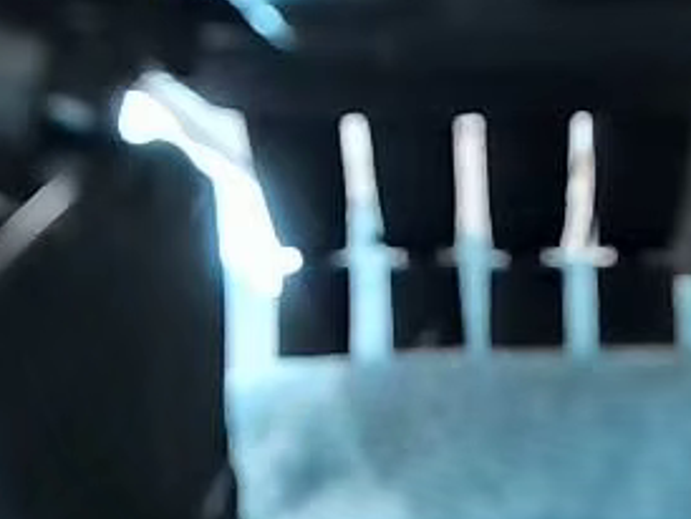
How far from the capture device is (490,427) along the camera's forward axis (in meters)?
0.105

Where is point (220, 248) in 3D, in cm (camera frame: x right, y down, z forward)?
(-1.2, -0.1, 7.9)

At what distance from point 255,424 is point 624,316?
0.058 metres

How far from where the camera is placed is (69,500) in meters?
0.070

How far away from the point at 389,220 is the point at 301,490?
4.3cm

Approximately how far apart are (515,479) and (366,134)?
2.09 inches

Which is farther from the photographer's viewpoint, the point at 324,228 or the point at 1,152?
the point at 324,228

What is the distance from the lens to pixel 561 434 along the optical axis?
10.1cm

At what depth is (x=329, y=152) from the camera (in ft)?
0.395

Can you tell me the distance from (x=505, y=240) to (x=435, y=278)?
13 mm

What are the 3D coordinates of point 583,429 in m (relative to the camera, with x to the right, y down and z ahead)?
(0.033, 0.024, 0.101)

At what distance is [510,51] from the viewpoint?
2.58 inches

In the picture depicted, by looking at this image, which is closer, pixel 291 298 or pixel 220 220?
pixel 220 220

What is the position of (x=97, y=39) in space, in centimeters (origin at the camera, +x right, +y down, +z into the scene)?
(-1.9, -1.7, 6.7)

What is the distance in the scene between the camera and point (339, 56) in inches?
2.87

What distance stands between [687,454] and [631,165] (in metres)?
0.043

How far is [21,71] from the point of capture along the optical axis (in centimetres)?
6.1

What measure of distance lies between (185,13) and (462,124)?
0.167 feet

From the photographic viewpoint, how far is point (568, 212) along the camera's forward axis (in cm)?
11.6

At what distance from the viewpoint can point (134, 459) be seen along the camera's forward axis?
0.076 metres

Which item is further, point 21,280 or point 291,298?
point 291,298
